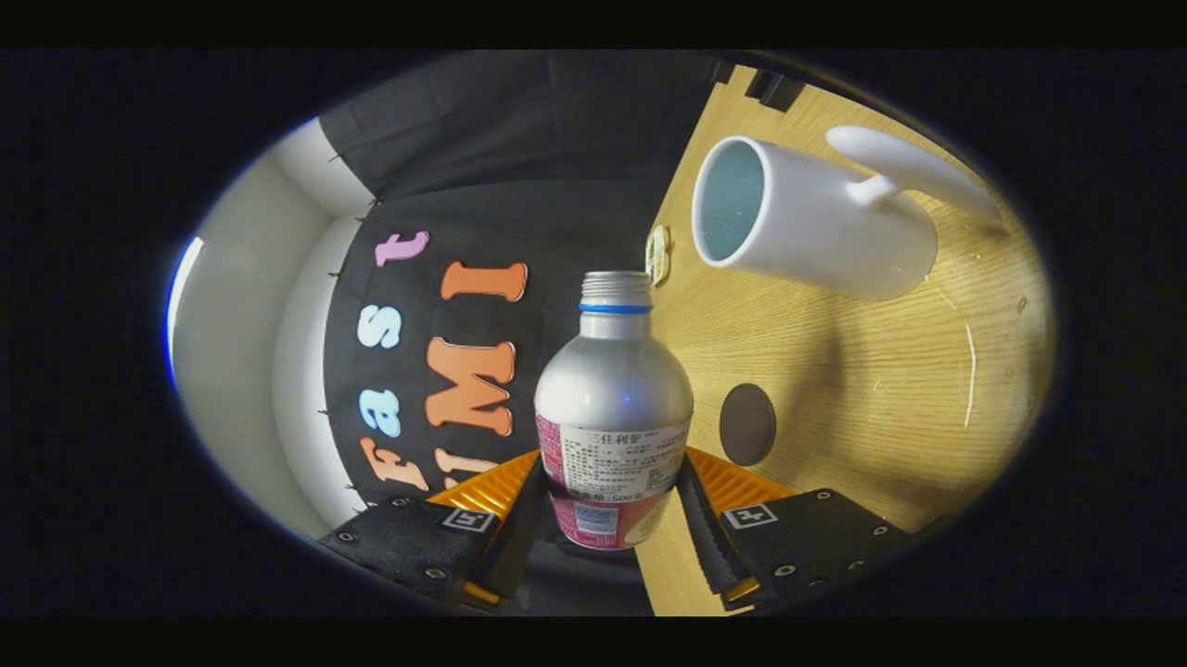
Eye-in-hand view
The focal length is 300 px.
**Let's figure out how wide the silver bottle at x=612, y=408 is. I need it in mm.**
59 millimeters

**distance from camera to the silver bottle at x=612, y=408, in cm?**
9.8 centimeters

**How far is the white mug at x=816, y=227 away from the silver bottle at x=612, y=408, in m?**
0.103 meters

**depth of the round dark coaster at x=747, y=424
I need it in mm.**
240 millimeters

